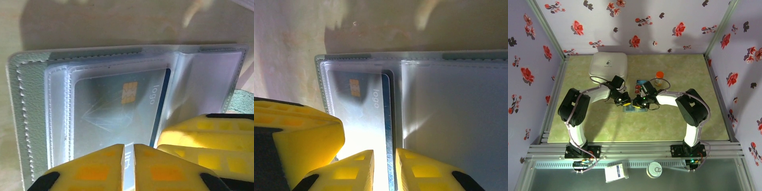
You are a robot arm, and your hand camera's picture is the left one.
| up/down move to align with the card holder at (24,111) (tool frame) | up 23 mm |
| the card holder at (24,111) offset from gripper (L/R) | left 43 mm |
